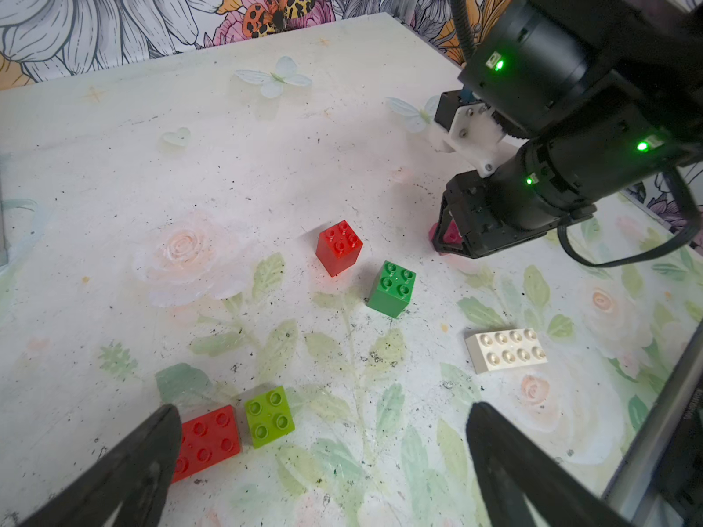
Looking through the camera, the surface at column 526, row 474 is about 7.6 cm away.
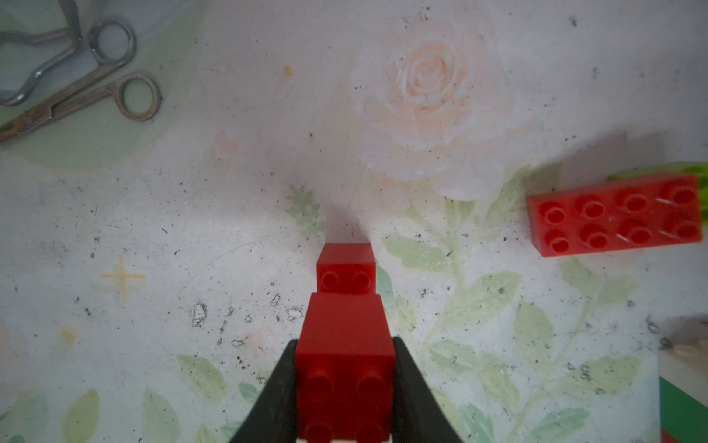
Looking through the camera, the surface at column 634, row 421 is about 17.6 cm away.
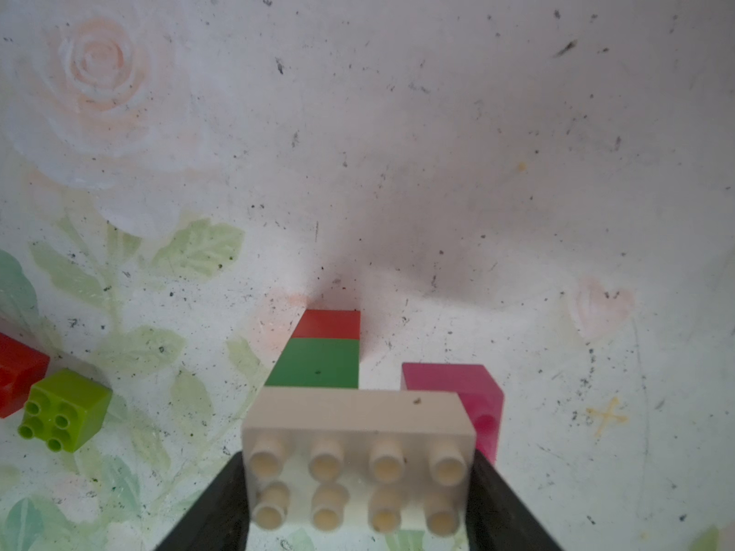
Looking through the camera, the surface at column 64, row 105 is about 15.1 cm away.
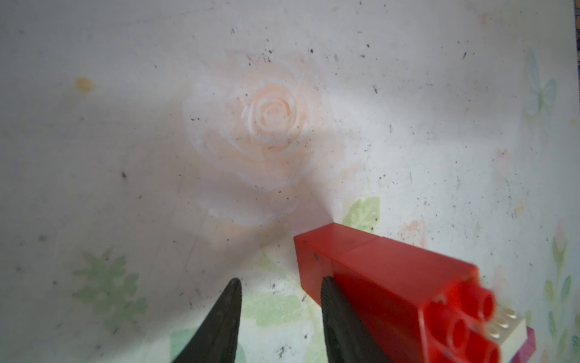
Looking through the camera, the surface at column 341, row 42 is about 14.5 cm away.
